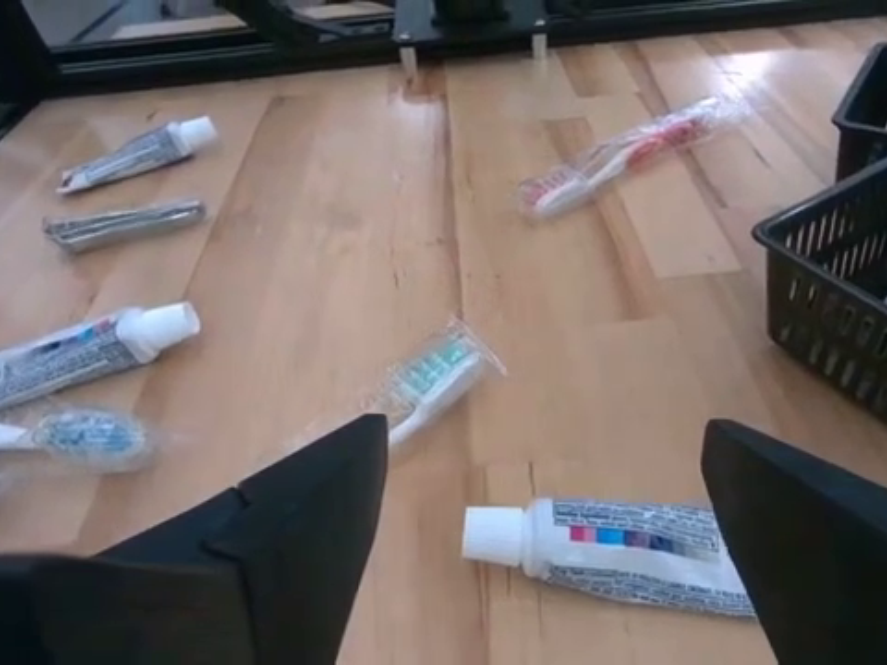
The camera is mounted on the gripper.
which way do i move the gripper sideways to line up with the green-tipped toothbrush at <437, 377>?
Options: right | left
left
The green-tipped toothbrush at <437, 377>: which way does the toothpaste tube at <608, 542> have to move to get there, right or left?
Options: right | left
left
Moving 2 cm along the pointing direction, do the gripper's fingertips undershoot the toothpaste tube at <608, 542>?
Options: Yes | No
Yes
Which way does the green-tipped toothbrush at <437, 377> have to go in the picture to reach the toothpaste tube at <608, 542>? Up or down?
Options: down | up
down
